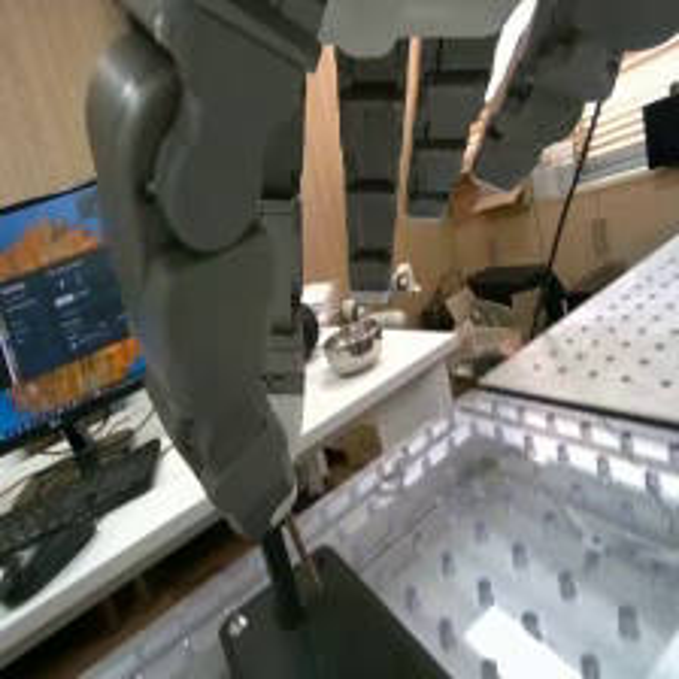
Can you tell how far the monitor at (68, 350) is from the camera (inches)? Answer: About 31.5 inches from the camera.
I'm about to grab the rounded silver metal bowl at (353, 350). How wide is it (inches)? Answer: Somewhere near 4.0 inches.
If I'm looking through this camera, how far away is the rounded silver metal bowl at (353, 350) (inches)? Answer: 29.3 inches or so.
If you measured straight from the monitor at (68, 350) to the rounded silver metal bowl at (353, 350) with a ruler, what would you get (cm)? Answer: About 55.4 centimeters, straight-line.
